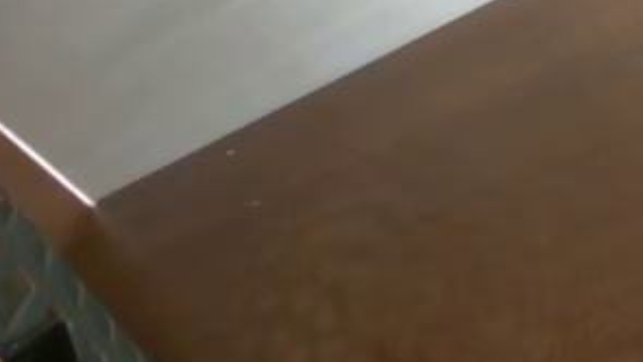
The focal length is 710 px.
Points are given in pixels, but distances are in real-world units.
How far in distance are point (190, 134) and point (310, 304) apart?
348mm

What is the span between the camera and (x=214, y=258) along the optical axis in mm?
553

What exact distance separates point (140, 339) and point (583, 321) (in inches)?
13.15

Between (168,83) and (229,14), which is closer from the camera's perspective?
(229,14)

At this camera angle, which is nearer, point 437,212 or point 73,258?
point 437,212

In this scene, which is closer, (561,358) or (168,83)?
(561,358)

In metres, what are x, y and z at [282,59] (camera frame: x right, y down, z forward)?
(-0.035, -0.113, 0.666)

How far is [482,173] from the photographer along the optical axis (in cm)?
42.2

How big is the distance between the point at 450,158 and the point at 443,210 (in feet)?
0.164

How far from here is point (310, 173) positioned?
0.561 meters

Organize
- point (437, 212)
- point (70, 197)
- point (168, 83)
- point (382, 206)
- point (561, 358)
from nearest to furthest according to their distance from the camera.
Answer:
point (561, 358)
point (437, 212)
point (382, 206)
point (168, 83)
point (70, 197)

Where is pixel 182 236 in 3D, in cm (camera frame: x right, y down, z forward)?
(-11.2, 4.4, 61.9)

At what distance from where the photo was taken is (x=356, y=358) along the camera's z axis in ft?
1.225

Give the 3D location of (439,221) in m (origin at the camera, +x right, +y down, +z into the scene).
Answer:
(0.069, 0.023, 0.414)

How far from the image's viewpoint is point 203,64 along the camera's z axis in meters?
0.684

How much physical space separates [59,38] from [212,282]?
0.315 metres

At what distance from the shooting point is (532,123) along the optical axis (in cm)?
42.7

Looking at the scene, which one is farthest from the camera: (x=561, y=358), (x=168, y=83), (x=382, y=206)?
(x=168, y=83)

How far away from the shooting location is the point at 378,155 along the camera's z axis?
0.516 metres

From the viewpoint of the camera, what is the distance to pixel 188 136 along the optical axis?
0.738m

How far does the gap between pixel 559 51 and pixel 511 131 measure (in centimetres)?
8.2

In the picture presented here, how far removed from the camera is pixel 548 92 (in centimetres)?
44.1

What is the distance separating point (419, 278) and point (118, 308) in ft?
0.959
